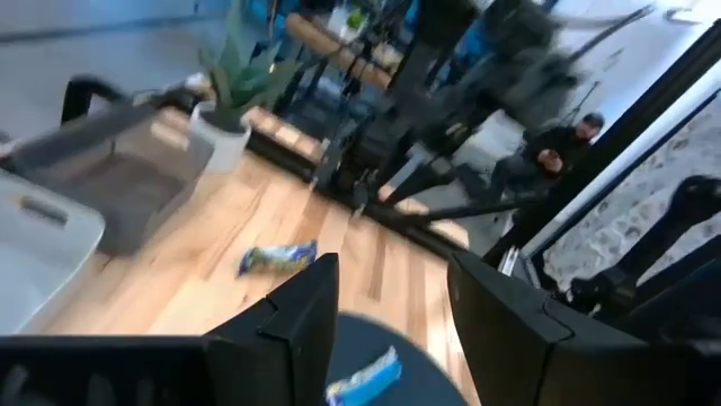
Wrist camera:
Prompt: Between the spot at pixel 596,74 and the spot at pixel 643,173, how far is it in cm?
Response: 192 centimetres

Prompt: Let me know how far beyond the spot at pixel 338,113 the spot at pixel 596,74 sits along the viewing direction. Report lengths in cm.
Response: 88 centimetres

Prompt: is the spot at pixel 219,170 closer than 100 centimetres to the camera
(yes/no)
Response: Yes

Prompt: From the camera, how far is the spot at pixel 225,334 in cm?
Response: 6 centimetres

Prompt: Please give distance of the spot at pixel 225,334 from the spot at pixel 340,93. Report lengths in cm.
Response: 339 centimetres

